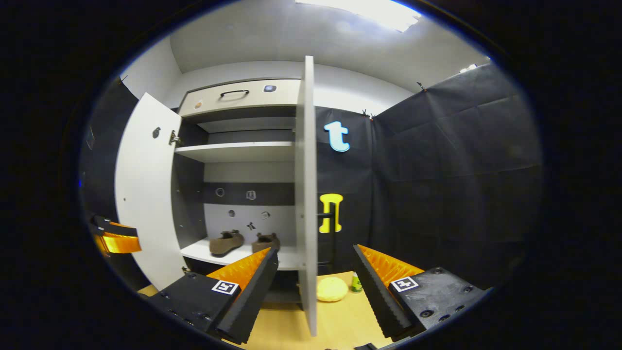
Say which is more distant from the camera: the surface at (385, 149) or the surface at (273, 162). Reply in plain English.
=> From the camera's viewpoint, the farther of the surface at (385, 149) and the surface at (273, 162) is the surface at (385, 149).
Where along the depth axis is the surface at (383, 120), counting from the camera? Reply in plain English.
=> The surface at (383, 120) sits 101.2 cm from the camera.
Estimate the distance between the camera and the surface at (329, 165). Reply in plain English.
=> Seen from the camera, the surface at (329, 165) lies at a depth of 104.0 cm.
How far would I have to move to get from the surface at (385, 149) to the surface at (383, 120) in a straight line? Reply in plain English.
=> The surface at (383, 120) lies at a distance from the surface at (385, 149) of about 27.3 cm.
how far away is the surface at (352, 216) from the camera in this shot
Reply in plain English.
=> From the look of it, the surface at (352, 216) is 102.1 cm from the camera.
